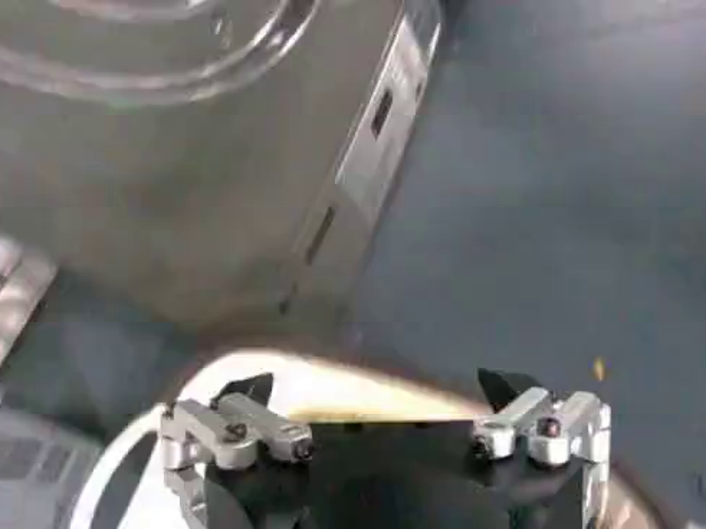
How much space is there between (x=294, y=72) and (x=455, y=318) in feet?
1.007

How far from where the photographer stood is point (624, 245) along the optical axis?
1.557 ft

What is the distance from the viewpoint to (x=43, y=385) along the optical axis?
820 millimetres

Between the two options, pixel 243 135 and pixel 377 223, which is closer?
pixel 243 135

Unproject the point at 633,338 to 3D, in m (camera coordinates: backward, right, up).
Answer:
(-0.432, 0.259, -0.068)

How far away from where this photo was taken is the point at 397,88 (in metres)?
0.593

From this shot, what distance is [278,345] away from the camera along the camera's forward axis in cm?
36.6

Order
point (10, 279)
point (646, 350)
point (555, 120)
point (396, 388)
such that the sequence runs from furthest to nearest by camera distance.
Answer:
point (10, 279) > point (555, 120) > point (646, 350) > point (396, 388)

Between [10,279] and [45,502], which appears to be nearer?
[45,502]

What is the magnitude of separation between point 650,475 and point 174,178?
0.464 metres

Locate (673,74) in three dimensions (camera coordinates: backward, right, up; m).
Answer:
(-0.535, 0.366, 0.217)

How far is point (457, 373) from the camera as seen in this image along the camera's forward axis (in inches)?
19.64

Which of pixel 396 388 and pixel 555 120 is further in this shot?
pixel 555 120

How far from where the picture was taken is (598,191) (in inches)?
20.21

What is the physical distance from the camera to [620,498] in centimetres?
22.6

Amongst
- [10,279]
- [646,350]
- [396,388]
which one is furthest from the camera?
[10,279]

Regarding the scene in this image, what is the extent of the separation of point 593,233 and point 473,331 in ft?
0.533

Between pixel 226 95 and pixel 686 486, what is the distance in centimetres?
49.2

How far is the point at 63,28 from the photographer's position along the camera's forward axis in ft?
0.998

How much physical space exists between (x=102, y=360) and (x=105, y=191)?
1.679 feet

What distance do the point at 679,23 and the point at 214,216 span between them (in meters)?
0.583

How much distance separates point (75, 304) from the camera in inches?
34.82

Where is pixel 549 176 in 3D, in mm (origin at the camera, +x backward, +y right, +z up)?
(-551, 230, 103)
